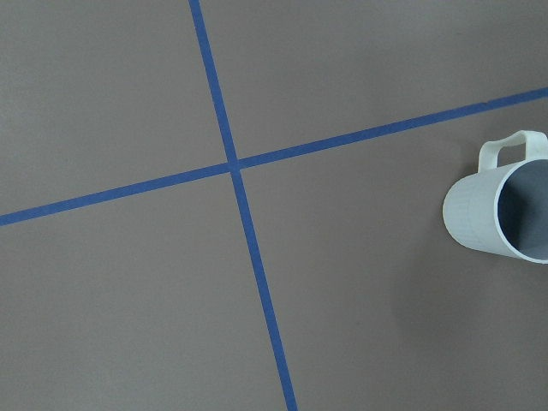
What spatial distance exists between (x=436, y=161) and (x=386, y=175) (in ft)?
0.175

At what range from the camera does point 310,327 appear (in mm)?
399

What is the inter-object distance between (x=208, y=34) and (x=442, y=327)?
38.0 centimetres

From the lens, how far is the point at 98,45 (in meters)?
0.397

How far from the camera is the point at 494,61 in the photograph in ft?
1.353

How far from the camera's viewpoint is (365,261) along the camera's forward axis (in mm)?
403

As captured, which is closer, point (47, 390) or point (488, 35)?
point (47, 390)

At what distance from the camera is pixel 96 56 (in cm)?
39.6

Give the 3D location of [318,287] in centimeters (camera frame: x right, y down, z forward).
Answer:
(4.5, 8.0, 40.1)

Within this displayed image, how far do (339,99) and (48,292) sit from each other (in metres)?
0.347

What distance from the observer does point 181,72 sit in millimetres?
399

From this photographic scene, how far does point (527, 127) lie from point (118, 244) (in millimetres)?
433

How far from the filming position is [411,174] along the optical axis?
40.7cm

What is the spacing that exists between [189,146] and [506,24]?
35.3cm

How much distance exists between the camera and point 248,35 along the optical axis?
15.88 inches

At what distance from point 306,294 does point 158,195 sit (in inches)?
6.98

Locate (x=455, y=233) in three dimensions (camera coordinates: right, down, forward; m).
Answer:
(0.178, 0.025, 0.391)

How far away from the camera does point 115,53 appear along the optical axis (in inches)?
15.64

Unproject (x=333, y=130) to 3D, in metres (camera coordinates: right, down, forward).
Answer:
(0.060, -0.079, 0.405)
